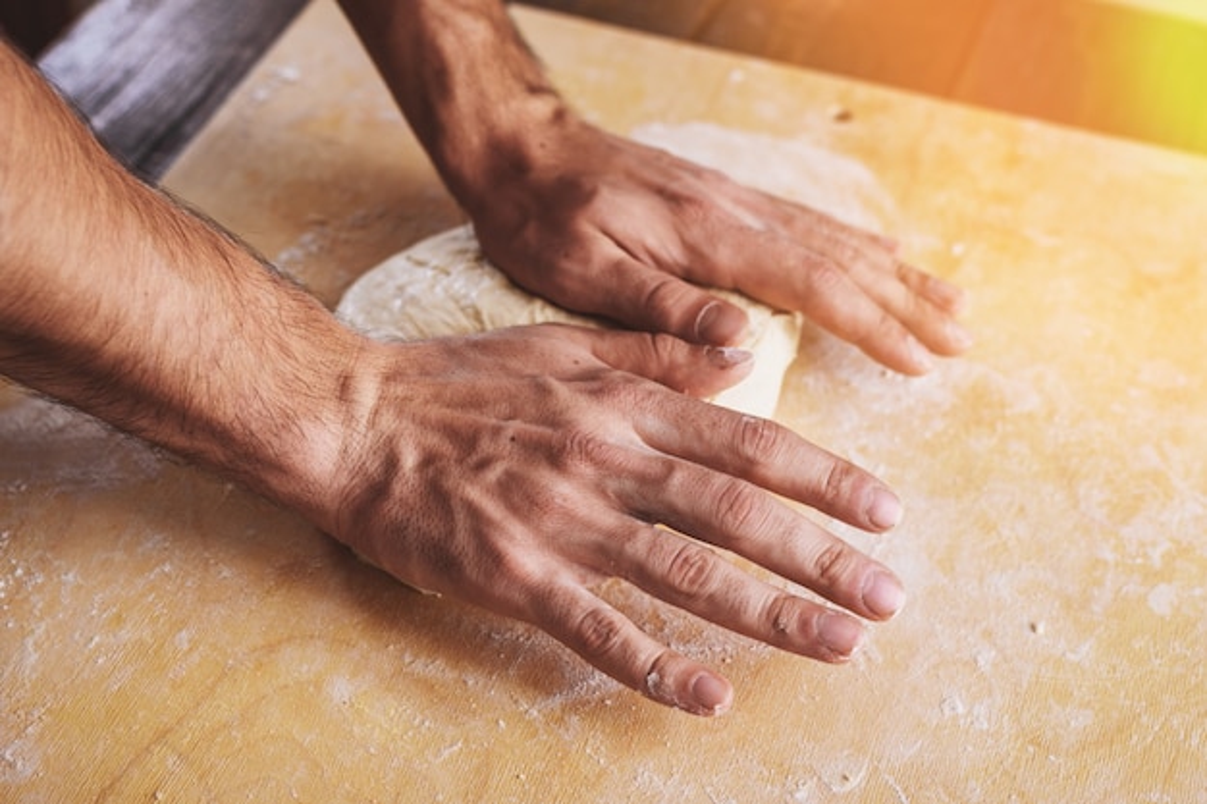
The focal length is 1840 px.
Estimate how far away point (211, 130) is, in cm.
75.1
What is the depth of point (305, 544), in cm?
59.9
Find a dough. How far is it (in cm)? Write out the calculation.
Pixel: (494, 303)
Edge pixels: (359, 280), (795, 357)
Size in pixels = √((795 - 359)² + (357 - 280)²) = 443 px
Physical size ≈ 15.5 cm
Distance from the camera = focal length · physical size / size in pixels = 1840 · 15.5 / 443 = 64.4 cm
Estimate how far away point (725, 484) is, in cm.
56.1
